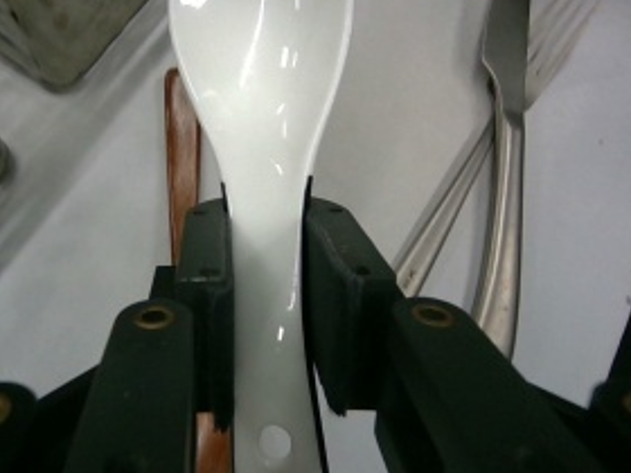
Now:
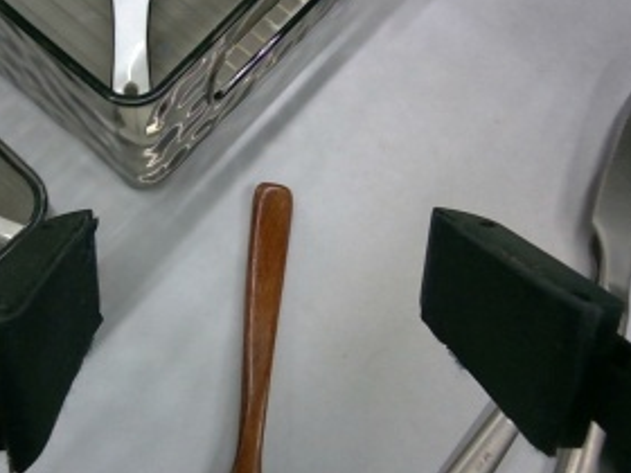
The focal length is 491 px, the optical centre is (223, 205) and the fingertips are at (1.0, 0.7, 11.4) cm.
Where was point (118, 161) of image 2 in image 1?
[35, 64]
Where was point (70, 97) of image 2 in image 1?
out of view
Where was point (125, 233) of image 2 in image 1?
[48, 132]
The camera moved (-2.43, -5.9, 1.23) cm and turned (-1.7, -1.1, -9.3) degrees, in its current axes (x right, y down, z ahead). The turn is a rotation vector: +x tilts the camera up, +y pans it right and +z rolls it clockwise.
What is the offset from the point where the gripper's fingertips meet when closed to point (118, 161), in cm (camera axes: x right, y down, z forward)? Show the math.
Same point in image 1: (35, 64)
Lens distortion: small
Without the rotation = (35, 64) rotated by (1.7, 1.1, 9.3) degrees = (70, 21)
Parallax in y = 21 − 161 = -140 px
Pixels from centre = 21 − 205 = -184 px
Depth = (focal length × move down − pixels from centre × move ahead) / parallax = (491 × (-5.9) − (-184) × 1.23) / (-140) = (-2896.9 − (-226.32)) / (-140) = -2670.58 / (-140) = 19.1 cm
Right of the camera = (x − centre x) × depth / focal length = (118 − 223) × 19.1 / 491 = -4.1 cm
Down from the camera = (y − centre y) × depth / focal length = (161 − 205) × 19.1 / 491 = -1.7 cm
Offset = (right, down, depth) − fingertips = (-4.1, -1.7, 19.1) − (1.0, 0.7, 11.4) = (-5.1, -2.4, 7.7) cm
Would closing now pinch that exact spot? no
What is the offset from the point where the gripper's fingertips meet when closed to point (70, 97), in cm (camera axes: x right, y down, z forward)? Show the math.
Same point in image 1: out of view, so can't triangulate
Depth ≈ 15.6 cm
Right of the camera = (x − centre x) × depth / focal length = (70 − 223) × 15.6 / 491 = -4.9 cm
Down from the camera = (y − centre y) × depth / focal length = (97 − 205) × 15.6 / 491 = -3.4 cm
Offset = (right, down, depth) − fingertips = (-4.9, -3.4, 15.6) − (1.0, 0.7, 11.4) = (-5.9, -4.1, 4.2) cm
Would closing now pinch that exact spot? no
